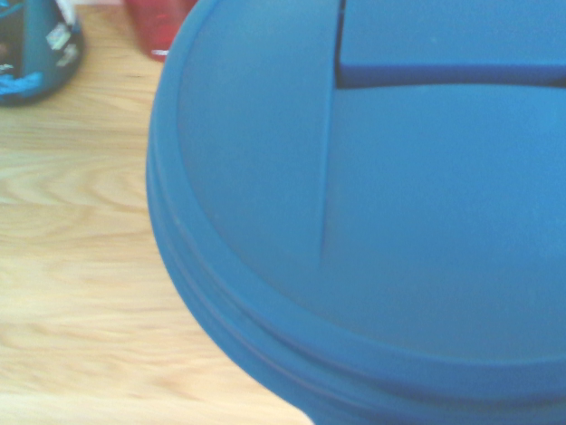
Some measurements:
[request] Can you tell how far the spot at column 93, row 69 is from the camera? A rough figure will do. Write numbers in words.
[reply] fifty-one centimetres
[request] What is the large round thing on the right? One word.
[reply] Lid
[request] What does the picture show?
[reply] A close view of a blue round lid above a light wood-grain surface, with parts of a dark blue object and a red object at the top left.
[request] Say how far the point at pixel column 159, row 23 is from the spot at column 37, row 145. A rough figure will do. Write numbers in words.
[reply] fifteen centimetres
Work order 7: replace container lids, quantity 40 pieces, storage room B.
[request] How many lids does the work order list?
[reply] The work order lists 40 pieces.
